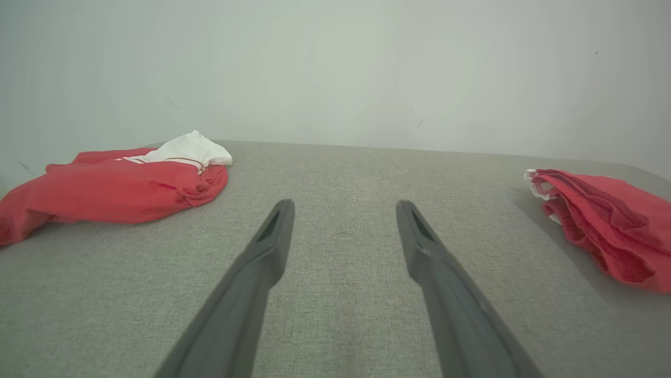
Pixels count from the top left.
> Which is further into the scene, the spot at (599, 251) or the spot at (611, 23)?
The spot at (611, 23)
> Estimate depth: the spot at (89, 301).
18.1 cm
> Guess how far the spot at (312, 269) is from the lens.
21.2 cm
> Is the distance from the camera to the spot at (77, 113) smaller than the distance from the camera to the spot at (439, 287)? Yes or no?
No
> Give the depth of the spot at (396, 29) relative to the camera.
50.8 cm
